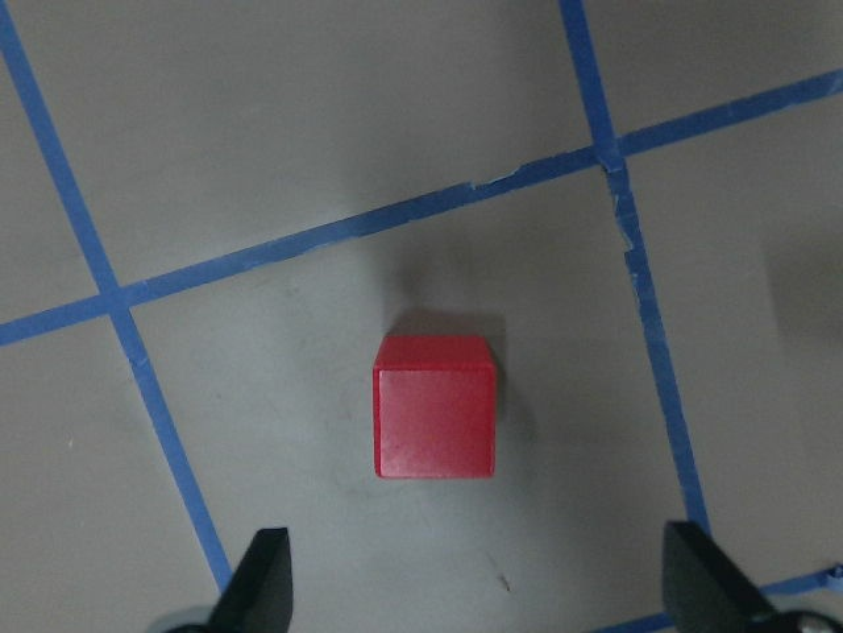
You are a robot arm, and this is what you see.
Q: In the gripper frame, what is the left/right and up/down move toward the red block seen at (435, 381) (centimeters)?
A: The move is 0.9cm to the left and 2.4cm up.
Q: How much does the wrist need to advance for the fingertips to be even with the red block seen at (435, 381) (centimeters)?
A: 8.1cm from the fingertips.
